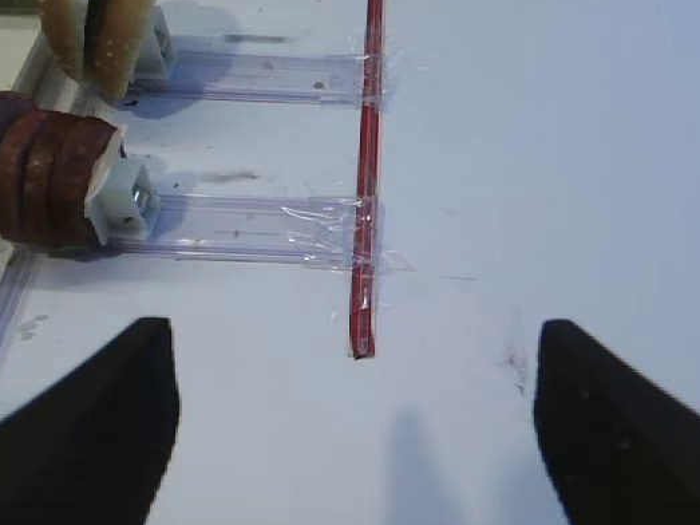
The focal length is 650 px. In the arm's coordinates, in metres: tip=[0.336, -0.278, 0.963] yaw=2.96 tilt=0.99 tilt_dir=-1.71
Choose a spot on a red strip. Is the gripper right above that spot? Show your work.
Red strip: pixel (370, 121)
Spot straight below the gripper: (380, 521)
Offset right in the picture ~ -0.002 m
Offset up in the picture ~ 0.210 m
Picture right, in the arm's axes = (cos(yaw), sin(yaw)) = (cos(2.96), sin(2.96)) = (-0.984, 0.181)
Picture up, in the arm's axes = (-sin(yaw), cos(yaw)) = (-0.181, -0.984)
Move = offset right * picture right + offset up * picture up = -0.002 * (-0.984, 0.181) + 0.210 * (-0.181, -0.984) = (-0.036, -0.207) m
New position = tip + move = (0.336, -0.278) + (-0.036, -0.207) = (0.300, -0.485) m
Length of the move = sqrt((-0.036)**2 + (-0.207)**2) = 0.210 m
Lined up (within 0.02 m)? 0.210 >= 0.02, so no
